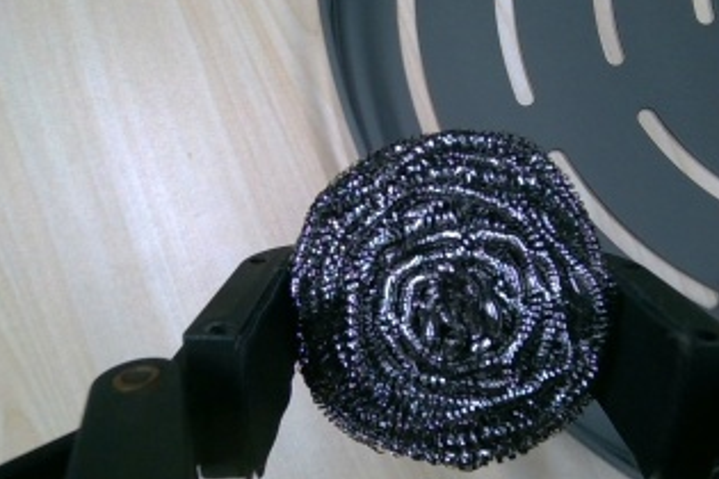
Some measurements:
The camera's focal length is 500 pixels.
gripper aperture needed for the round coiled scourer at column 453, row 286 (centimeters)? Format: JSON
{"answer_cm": 4.9}
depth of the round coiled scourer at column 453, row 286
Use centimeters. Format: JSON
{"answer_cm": 7.0}
